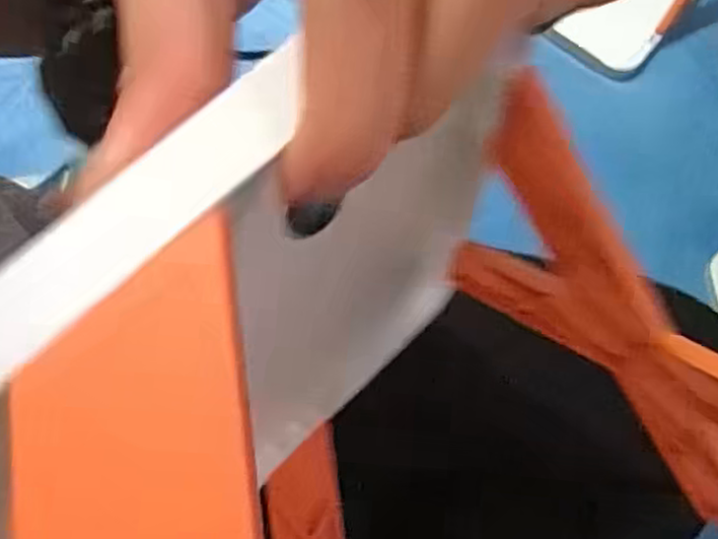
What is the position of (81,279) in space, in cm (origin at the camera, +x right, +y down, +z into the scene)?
(-3.8, 0.2, 10.0)

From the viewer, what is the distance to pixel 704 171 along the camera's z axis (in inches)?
20.53

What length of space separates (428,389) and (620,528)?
0.404ft

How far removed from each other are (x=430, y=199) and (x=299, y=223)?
174mm

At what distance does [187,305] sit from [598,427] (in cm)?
30.1

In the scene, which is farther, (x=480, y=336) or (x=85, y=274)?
(x=480, y=336)

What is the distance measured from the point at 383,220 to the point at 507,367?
12.3 cm

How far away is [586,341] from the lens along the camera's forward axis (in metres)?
0.240

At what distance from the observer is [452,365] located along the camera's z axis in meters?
0.369

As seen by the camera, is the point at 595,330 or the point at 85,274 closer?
the point at 85,274

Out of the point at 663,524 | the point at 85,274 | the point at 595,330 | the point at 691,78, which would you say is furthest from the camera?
the point at 691,78

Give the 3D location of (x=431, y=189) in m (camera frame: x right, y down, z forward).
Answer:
(0.030, -0.031, 0.283)

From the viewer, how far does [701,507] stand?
25.4 centimetres

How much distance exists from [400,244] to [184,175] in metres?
0.195

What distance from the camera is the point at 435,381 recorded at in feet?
1.213

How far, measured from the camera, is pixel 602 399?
0.349m

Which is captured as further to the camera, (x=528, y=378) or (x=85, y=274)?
(x=528, y=378)

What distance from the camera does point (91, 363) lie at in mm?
96

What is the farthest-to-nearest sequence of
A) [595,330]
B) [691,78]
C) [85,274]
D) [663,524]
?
[691,78] → [663,524] → [595,330] → [85,274]

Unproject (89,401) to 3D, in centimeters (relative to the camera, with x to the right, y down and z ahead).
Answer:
(-3.6, 1.8, 9.4)

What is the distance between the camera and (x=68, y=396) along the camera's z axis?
0.310ft

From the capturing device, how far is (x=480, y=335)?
1.198ft
